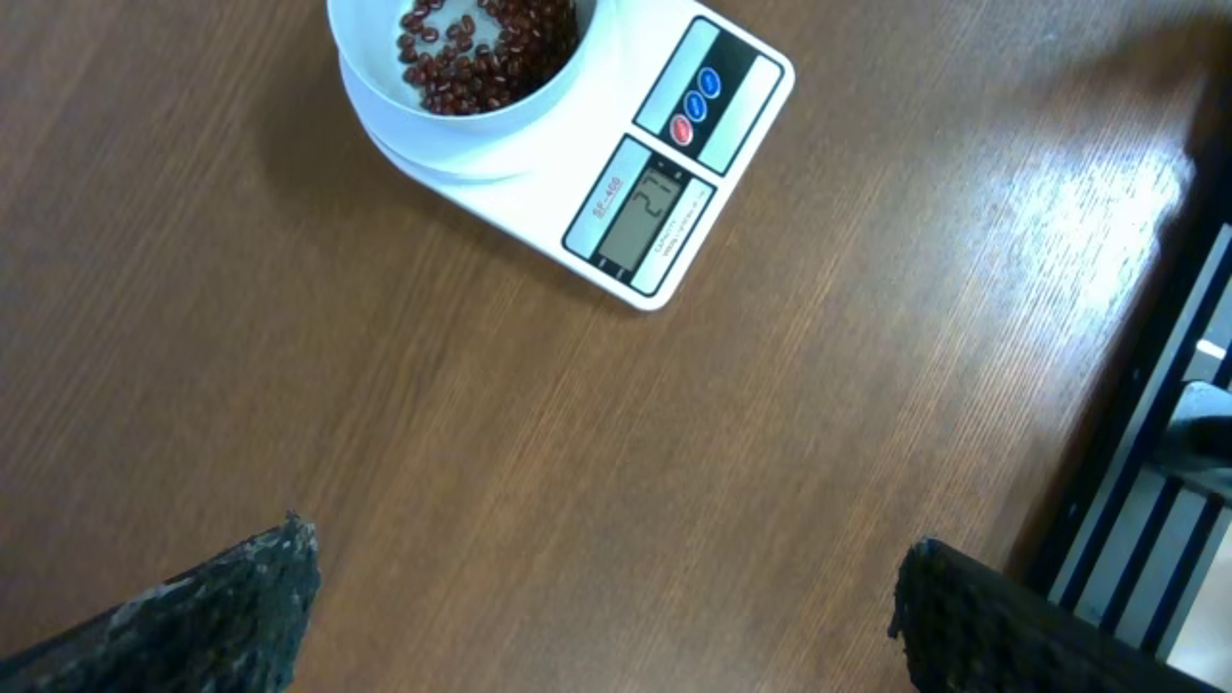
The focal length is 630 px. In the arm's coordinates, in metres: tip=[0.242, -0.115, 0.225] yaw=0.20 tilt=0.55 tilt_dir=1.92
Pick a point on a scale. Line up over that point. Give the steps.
Scale: at (605, 181)
Going straight down, the gripper lands at: (653, 452)
Gap right in the picture ~ -0.025 m
Gap up in the picture ~ 0.139 m
Picture right, in the arm's axes = (cos(yaw), sin(yaw)) = (cos(0.20), sin(0.20)) = (0.980, 0.199)
Picture up, in the arm's axes = (-sin(yaw), cos(yaw)) = (-0.199, 0.980)
Move = gap right * picture right + gap up * picture up = -0.025 * (0.980, 0.199) + 0.139 * (-0.199, 0.980) = (-0.052, 0.131) m
Goal = tip + move = (0.242, -0.115) + (-0.052, 0.131) = (0.190, 0.016) m
Length of the move = sqrt((-0.052)**2 + 0.131**2) = 0.141 m
Lined up before moving (within 0.02 m)? 0.141 >= 0.02, so no
